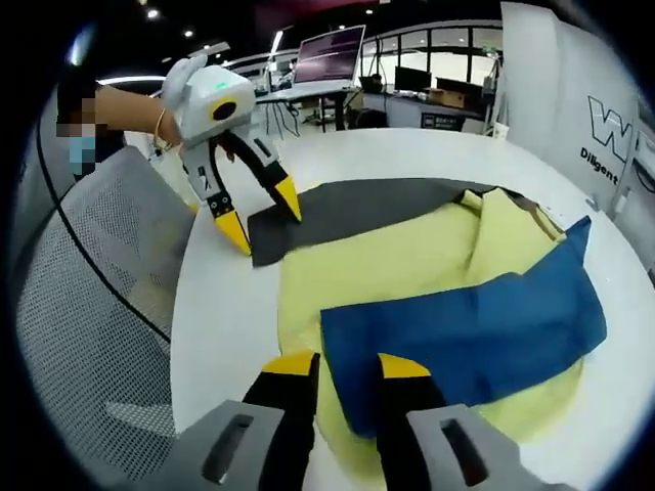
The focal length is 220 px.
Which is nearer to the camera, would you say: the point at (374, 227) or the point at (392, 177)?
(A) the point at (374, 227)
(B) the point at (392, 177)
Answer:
(A) the point at (374, 227)
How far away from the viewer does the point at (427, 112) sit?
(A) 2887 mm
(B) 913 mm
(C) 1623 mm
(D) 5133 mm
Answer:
(C) 1623 mm
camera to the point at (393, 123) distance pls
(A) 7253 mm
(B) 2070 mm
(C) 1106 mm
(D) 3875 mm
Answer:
(B) 2070 mm
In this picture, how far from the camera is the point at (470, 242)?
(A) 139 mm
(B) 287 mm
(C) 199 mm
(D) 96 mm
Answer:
(C) 199 mm
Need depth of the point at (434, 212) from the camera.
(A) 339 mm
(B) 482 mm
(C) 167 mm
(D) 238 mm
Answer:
(D) 238 mm
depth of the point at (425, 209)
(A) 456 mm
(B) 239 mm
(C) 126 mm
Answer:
(B) 239 mm
